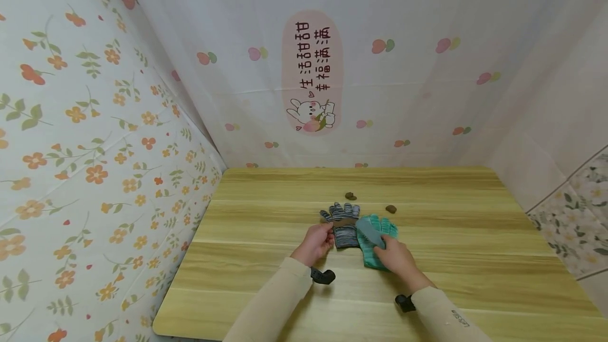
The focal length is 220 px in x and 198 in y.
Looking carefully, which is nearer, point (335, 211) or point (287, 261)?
point (287, 261)

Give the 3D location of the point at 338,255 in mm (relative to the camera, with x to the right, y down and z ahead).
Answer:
(105, 257, 619)

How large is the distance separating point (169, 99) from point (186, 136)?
11.7 centimetres

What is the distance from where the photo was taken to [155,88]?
1.832ft

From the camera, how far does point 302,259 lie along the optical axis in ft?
1.63

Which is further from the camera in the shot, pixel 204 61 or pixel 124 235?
pixel 204 61

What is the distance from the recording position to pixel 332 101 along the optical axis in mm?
648

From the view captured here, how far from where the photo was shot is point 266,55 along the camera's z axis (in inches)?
21.89

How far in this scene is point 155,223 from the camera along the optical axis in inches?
22.45

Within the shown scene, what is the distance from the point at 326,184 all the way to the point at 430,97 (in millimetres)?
433

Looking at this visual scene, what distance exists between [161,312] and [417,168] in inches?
36.18

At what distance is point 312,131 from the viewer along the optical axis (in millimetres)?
736

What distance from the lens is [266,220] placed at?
720mm

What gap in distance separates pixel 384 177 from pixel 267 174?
43.8cm

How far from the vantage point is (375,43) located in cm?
51.9

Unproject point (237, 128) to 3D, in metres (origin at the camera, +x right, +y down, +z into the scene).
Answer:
(-0.212, -0.160, 0.746)

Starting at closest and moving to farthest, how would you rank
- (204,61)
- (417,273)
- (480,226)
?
(417,273) < (204,61) < (480,226)

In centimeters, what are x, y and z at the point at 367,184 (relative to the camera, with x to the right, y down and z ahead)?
(23.7, 5.1, 79.7)

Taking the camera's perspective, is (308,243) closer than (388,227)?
Yes

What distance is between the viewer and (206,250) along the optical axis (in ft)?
2.17

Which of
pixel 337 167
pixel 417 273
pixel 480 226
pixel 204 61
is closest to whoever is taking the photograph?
pixel 417 273

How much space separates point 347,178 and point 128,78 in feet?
2.27

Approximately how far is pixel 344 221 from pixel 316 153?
0.951 ft
